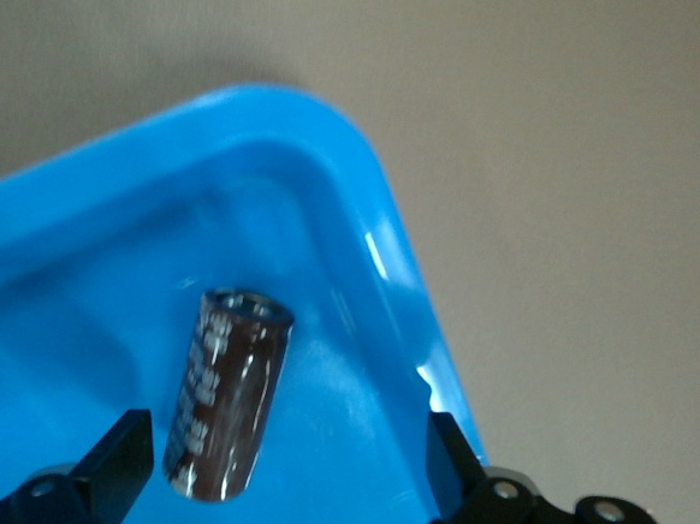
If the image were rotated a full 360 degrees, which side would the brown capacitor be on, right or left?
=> left
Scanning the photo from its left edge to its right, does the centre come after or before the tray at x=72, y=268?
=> after
